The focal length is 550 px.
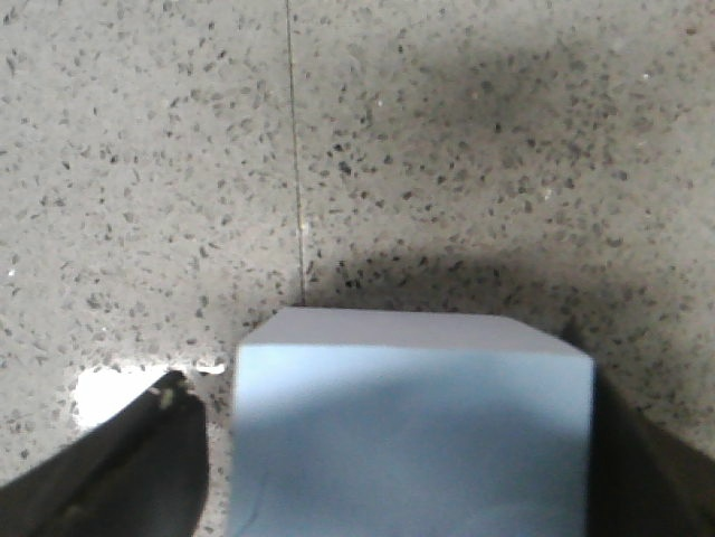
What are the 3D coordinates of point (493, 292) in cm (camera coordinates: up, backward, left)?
(-1.0, -15.0, -3.8)

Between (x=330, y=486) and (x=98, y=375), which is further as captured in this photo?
(x=98, y=375)

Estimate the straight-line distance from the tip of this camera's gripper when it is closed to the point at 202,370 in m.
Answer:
0.055

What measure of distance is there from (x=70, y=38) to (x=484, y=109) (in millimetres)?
114

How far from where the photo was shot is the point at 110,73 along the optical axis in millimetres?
151

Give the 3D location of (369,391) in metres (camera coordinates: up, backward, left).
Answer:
(-0.022, -0.091, -0.003)

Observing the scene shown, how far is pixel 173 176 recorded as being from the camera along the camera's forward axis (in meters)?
0.151

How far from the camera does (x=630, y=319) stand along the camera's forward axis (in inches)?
5.90

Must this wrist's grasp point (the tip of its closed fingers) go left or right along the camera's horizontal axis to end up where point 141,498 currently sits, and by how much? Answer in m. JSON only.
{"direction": "left", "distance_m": 0.039}

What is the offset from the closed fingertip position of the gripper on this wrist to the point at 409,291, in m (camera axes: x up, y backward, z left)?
(0.022, -0.034, -0.012)

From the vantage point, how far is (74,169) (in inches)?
5.93

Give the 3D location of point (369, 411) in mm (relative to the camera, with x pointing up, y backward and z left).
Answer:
(-26, -91, -3)

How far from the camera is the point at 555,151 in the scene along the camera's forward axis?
151 millimetres

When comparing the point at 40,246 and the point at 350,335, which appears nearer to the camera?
the point at 350,335

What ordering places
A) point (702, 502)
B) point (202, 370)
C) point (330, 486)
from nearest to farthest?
point (702, 502)
point (330, 486)
point (202, 370)

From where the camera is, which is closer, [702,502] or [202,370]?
[702,502]

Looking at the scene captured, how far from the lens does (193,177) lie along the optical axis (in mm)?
151

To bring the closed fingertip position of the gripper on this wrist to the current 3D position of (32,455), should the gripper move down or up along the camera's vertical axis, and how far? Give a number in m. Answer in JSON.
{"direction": "down", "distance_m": 0.022}

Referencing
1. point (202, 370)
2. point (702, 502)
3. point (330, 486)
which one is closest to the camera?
point (702, 502)

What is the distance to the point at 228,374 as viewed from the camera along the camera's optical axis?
0.150m

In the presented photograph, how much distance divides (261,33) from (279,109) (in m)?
0.021

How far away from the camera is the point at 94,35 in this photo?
5.95 inches

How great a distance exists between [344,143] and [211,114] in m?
0.037

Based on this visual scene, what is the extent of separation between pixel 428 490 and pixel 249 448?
0.030m

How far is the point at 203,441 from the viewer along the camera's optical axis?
12.5 centimetres

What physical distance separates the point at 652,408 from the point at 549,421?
0.254 feet

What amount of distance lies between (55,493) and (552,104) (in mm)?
142
